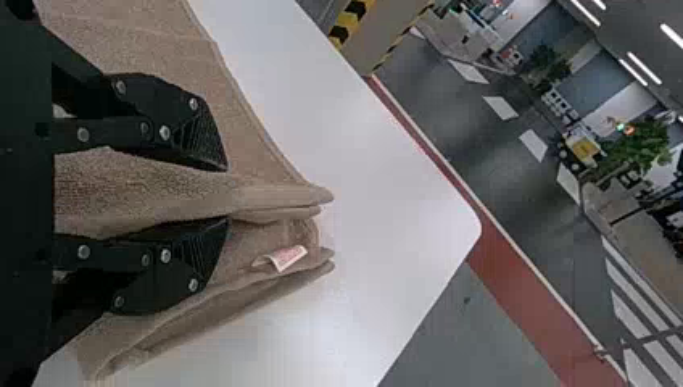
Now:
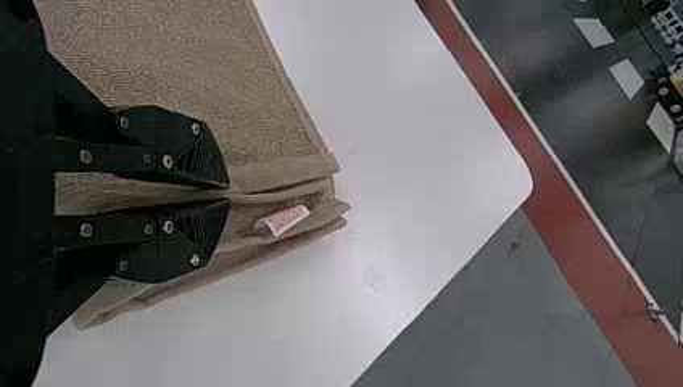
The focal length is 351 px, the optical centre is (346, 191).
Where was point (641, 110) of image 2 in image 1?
[550, 169]
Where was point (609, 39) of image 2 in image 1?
[514, 113]
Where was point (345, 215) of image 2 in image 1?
[332, 259]
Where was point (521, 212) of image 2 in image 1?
[466, 265]
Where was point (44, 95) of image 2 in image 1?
moved
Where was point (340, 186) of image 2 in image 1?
[323, 235]
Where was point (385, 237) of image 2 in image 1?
[365, 280]
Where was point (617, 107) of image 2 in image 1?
[530, 167]
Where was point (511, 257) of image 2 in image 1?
[465, 312]
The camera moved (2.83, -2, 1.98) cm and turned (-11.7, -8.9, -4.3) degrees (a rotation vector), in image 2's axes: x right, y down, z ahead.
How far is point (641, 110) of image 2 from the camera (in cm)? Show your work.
Same point in image 1: (550, 169)
Lens distortion: small
Corrected for the turn = (550, 169) rotated by (11.7, 8.9, 4.3) degrees = (644, 108)
Parallax in x = 644 − 641 = 3 px, too small to triangulate
Depth by eye ≈ 528.3 cm
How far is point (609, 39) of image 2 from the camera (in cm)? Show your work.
Same point in image 1: (514, 113)
Lens distortion: small
Corrected for the turn = (514, 113) rotated by (11.7, 8.9, 4.3) degrees = (612, 38)
Parallax in x = 612 − 609 = 3 px, too small to triangulate
Depth by eye ≈ 634.0 cm
